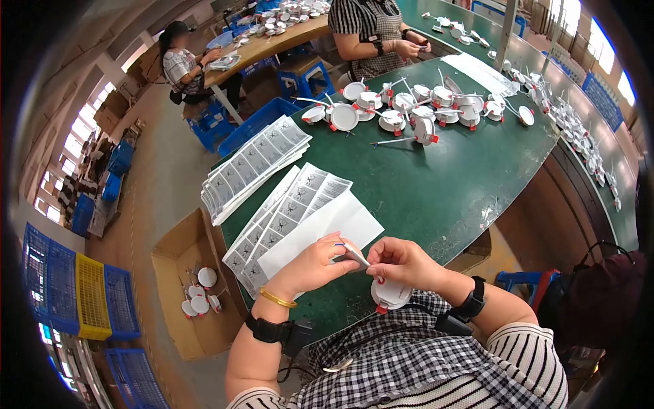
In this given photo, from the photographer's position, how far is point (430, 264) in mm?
280

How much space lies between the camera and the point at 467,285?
259 mm

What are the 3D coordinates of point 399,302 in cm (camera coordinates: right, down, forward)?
(10.6, 15.9, 30.5)

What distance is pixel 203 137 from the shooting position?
179.0cm

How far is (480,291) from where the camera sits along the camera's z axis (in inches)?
9.90

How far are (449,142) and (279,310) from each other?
548mm

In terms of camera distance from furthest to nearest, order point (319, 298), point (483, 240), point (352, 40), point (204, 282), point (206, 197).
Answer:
point (483, 240)
point (352, 40)
point (204, 282)
point (206, 197)
point (319, 298)

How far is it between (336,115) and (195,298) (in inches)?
30.17

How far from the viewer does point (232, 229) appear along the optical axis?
1.586ft

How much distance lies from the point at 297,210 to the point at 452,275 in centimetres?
34.4

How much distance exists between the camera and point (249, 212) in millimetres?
477

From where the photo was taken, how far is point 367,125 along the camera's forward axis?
547mm

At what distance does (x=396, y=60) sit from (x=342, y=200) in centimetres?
77.2

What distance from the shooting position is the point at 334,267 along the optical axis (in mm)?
297

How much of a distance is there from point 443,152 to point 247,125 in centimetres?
133.1

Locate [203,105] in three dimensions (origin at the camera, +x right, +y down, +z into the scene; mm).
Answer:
(-1139, -865, 1403)

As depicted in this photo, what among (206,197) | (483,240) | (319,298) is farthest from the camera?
(483,240)

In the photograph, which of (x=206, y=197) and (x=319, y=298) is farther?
(x=206, y=197)

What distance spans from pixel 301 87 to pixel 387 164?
1244 millimetres

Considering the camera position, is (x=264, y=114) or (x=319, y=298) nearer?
(x=319, y=298)

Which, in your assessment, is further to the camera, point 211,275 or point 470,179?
point 211,275

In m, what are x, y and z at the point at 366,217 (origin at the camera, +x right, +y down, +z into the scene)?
(0.067, 0.025, 0.432)

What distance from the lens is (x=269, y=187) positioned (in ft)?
1.616
